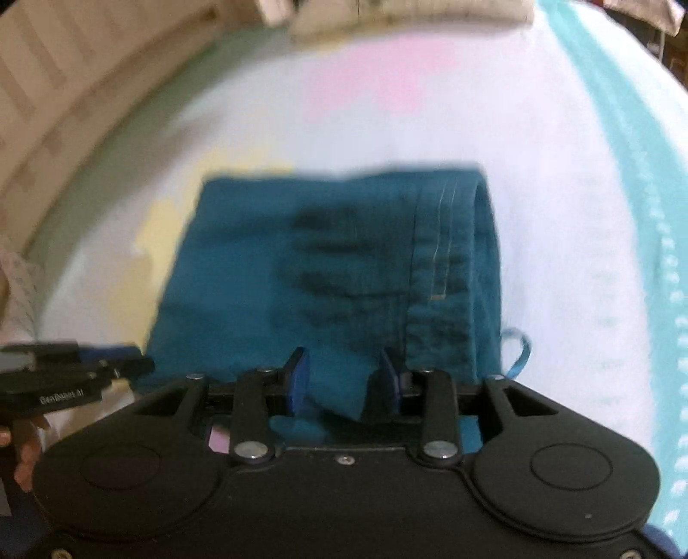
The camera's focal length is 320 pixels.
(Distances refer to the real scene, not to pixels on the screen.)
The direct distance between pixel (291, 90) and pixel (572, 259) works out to 457 mm.
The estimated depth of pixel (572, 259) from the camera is 181 mm.
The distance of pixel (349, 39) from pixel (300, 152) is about 404 mm.
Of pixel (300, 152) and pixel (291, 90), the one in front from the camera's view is pixel (300, 152).
